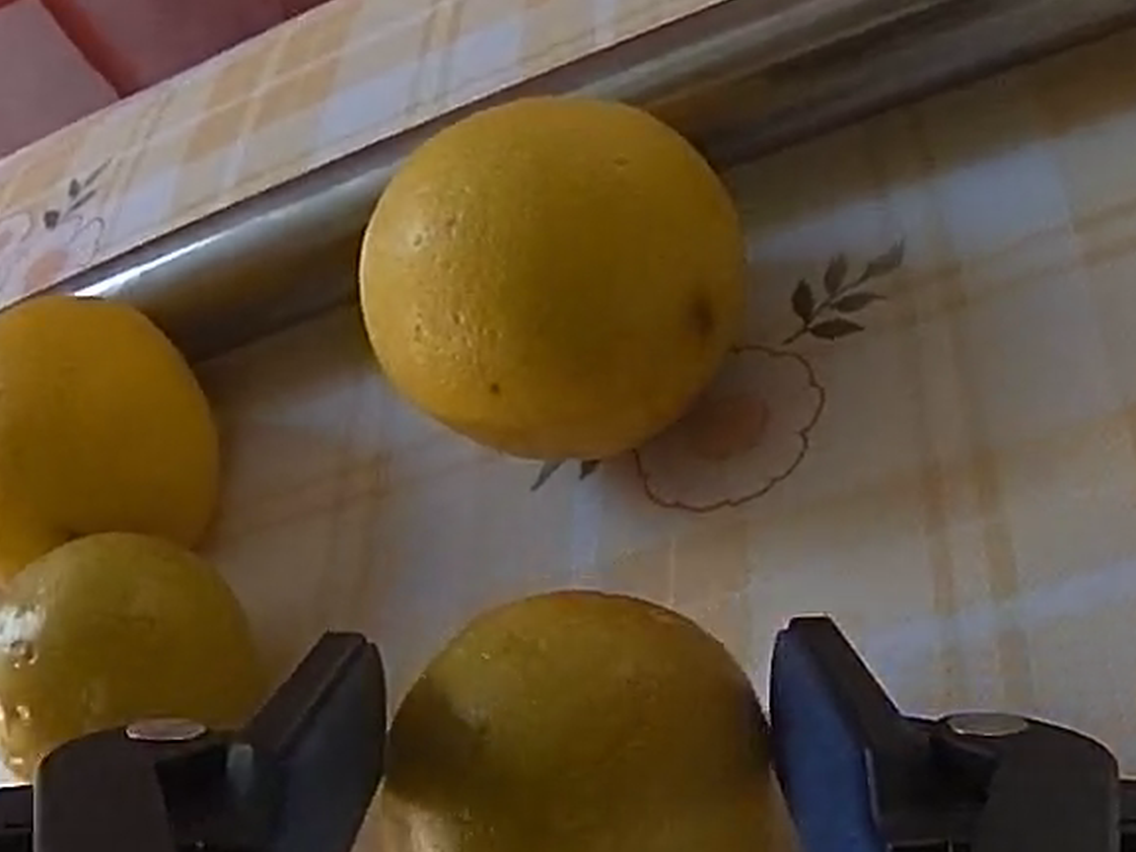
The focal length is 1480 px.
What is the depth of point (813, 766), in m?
0.12
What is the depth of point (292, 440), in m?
0.28
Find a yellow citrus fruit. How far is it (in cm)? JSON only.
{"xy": [551, 261], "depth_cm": 20.2}
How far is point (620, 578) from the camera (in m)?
0.22
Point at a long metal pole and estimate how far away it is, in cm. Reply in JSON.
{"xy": [923, 10], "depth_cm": 22.9}
